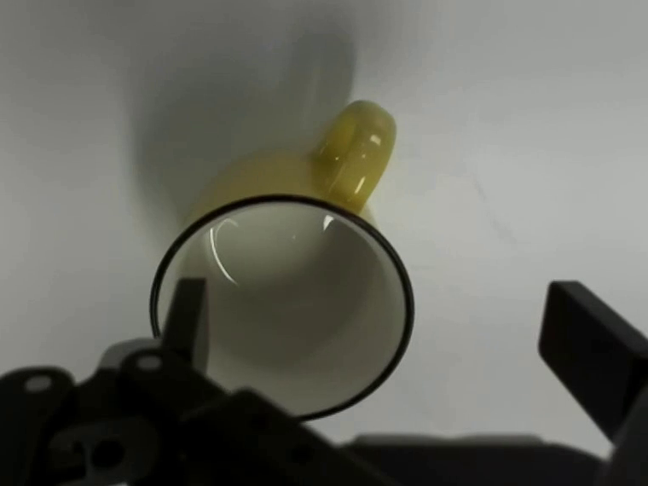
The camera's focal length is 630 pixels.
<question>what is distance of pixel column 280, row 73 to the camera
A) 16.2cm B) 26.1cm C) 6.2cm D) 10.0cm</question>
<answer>B</answer>
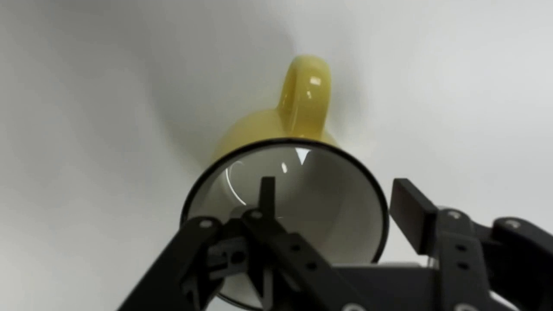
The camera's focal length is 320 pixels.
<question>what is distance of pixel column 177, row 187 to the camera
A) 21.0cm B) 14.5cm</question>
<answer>A</answer>
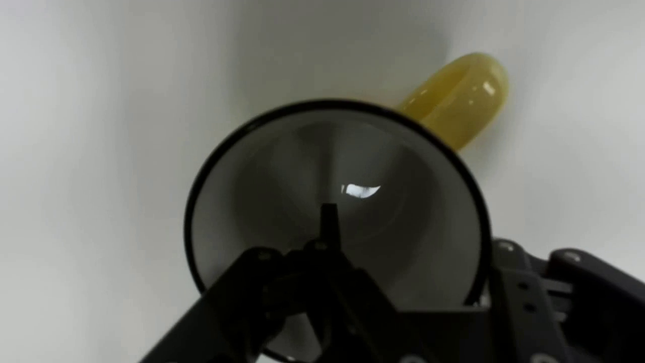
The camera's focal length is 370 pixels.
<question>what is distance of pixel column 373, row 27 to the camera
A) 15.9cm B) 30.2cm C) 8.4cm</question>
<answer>A</answer>
